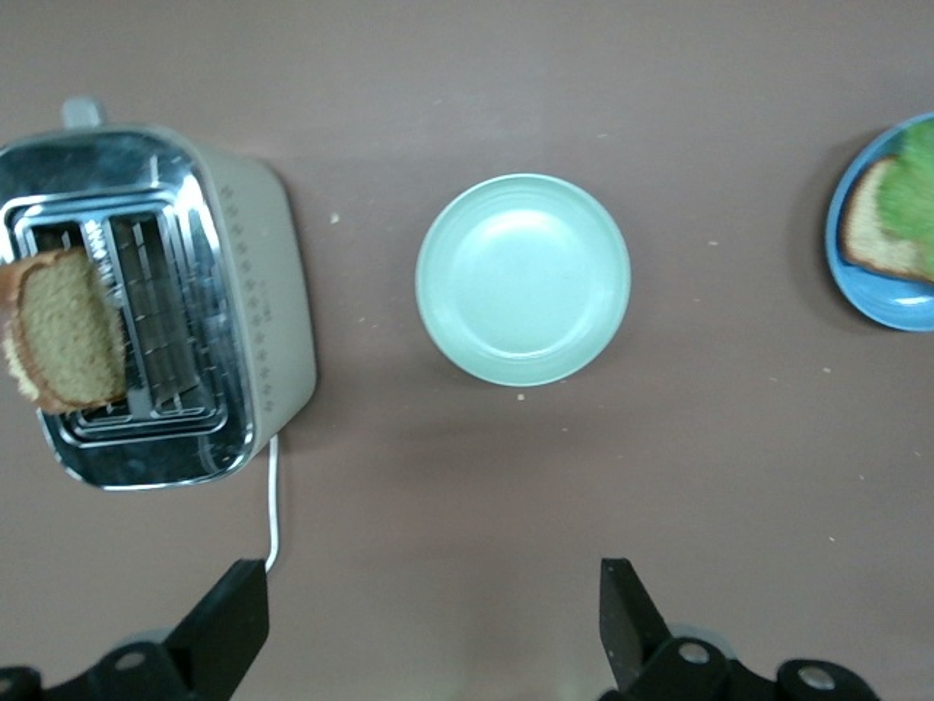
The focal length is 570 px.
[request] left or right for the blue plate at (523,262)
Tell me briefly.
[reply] My answer: right.
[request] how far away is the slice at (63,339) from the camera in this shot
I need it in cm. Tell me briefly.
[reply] About 36.4 cm.
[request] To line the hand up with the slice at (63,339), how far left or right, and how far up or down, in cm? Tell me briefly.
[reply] Move 25.6 cm to the left and 5.5 cm up.
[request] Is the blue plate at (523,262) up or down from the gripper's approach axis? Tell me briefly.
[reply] It's up.
